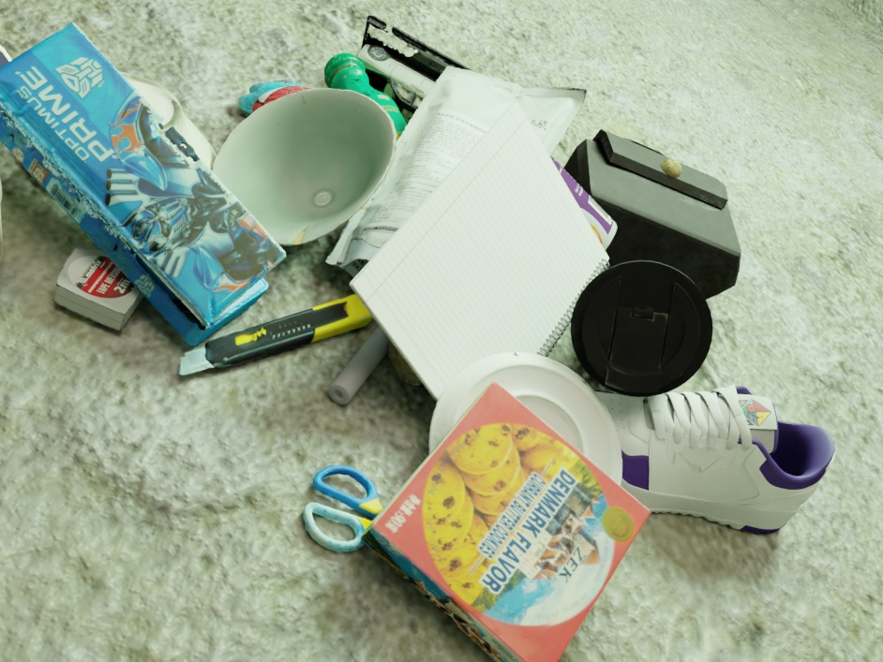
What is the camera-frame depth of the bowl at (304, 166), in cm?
78.0
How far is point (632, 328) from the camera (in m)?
0.700
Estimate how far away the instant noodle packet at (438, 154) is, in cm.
77.8
